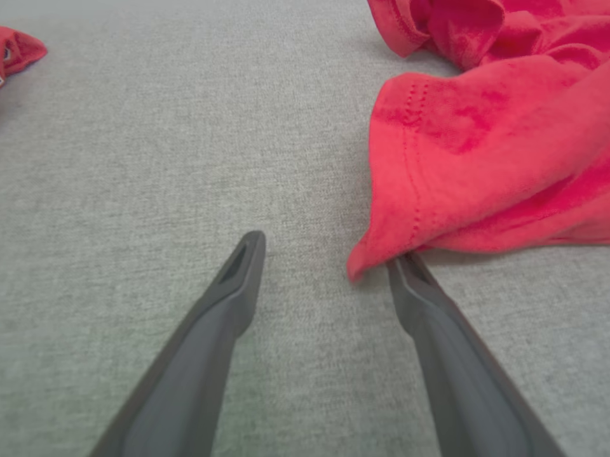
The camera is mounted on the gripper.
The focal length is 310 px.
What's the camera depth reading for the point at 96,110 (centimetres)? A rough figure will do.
17 cm
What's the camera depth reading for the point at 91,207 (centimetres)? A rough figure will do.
13 cm
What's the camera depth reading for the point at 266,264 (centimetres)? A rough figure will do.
11 cm
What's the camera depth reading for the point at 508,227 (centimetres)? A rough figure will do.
11 cm
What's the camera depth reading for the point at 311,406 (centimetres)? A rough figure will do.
9 cm
